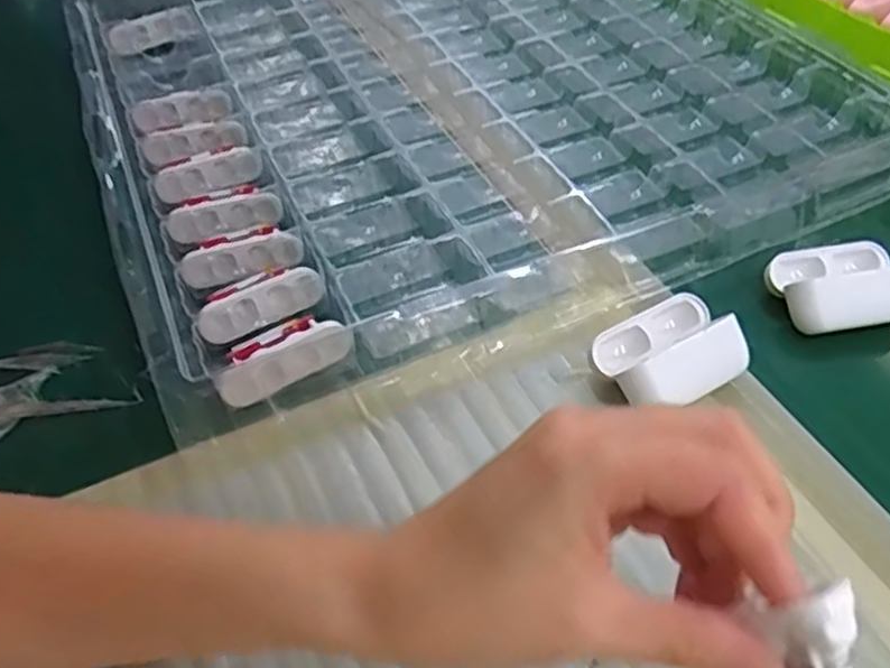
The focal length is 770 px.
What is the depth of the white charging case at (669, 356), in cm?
35.7
